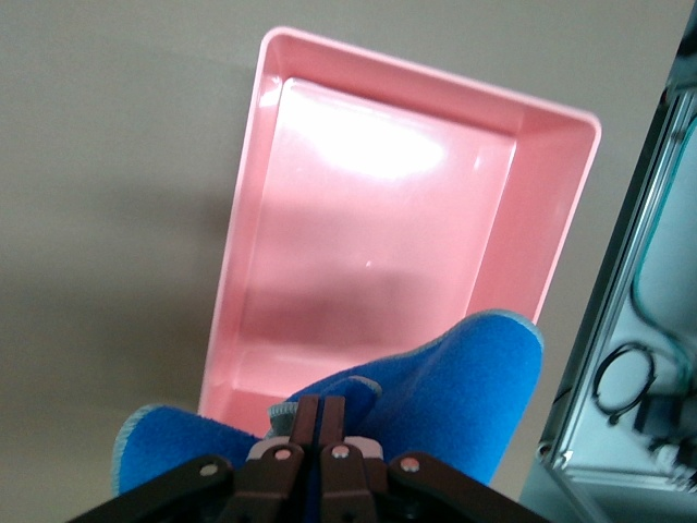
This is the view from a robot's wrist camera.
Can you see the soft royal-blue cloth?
Yes
